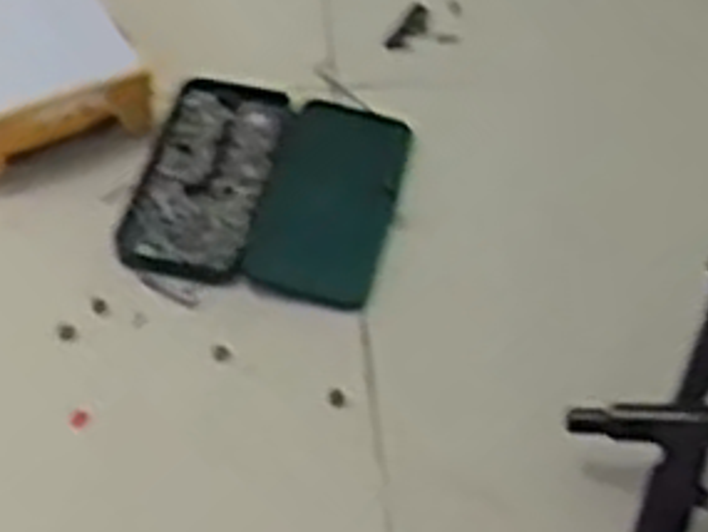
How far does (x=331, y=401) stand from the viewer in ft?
4.490

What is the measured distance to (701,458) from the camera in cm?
126.3

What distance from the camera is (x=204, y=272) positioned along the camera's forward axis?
144.8cm

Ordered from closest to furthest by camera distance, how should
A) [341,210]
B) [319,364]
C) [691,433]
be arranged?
[691,433] → [319,364] → [341,210]

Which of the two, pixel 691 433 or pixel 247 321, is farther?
pixel 247 321

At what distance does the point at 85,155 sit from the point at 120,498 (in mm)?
390

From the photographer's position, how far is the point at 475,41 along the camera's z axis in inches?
67.68

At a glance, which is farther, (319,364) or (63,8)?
(63,8)

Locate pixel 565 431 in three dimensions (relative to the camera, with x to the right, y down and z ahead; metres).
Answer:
(0.170, 0.133, 1.299)

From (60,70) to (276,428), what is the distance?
509 millimetres

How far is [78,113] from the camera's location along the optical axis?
153.5 centimetres

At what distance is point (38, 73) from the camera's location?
1.648m

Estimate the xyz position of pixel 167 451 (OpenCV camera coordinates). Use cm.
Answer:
(-15.6, 15.5, 133.0)

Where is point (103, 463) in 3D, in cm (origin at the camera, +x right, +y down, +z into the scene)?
(-21.1, 16.6, 133.3)

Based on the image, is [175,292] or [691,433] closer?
[691,433]

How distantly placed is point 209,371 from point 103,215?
201mm

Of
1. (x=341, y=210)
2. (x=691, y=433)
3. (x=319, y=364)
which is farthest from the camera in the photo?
(x=341, y=210)

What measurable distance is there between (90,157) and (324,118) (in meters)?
0.236

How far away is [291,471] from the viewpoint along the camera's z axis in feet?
4.303

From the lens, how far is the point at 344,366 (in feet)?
4.546

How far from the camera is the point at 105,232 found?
1459mm

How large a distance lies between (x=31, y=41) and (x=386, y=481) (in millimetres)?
641

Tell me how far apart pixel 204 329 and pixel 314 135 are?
0.267 meters
